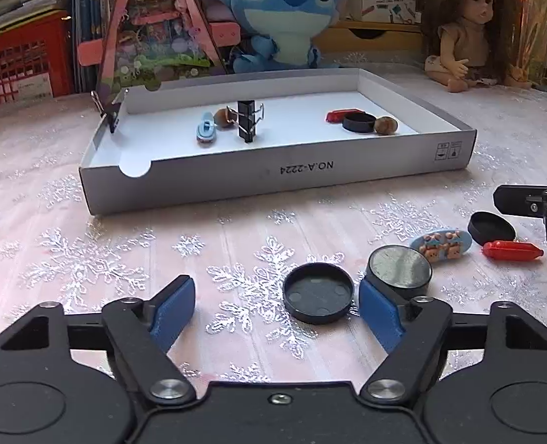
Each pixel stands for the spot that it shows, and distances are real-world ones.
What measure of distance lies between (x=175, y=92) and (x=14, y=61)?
0.993 feet

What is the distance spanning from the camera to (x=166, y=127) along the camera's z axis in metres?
0.36

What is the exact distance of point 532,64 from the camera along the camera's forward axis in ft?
2.08

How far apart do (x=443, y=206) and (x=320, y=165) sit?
92 mm

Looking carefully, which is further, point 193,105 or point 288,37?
point 288,37

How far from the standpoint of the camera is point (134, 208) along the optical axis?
230mm

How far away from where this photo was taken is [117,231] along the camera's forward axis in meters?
0.22

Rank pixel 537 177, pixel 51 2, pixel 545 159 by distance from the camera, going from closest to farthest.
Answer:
pixel 537 177, pixel 545 159, pixel 51 2

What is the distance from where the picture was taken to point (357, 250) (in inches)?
7.96

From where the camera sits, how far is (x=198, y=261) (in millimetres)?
197

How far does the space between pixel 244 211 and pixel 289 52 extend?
1.059 feet

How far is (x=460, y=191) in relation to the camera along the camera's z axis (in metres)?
0.26

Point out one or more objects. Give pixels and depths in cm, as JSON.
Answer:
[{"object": "white box tray", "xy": [283, 173], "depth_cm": 24.1}, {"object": "little bear toy", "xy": [442, 245], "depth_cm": 18.8}, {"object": "round black lid", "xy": [318, 294], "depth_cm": 16.9}, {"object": "bench", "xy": [35, 237], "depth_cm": 20.6}]

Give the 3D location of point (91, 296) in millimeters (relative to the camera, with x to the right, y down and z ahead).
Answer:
(-92, 39, 171)

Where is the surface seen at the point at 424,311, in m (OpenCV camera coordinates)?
(0.041, 0.025, 0.094)

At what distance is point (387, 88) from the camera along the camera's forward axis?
1.288 ft

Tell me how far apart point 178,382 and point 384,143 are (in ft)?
0.74

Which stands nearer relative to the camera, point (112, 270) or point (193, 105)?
point (112, 270)
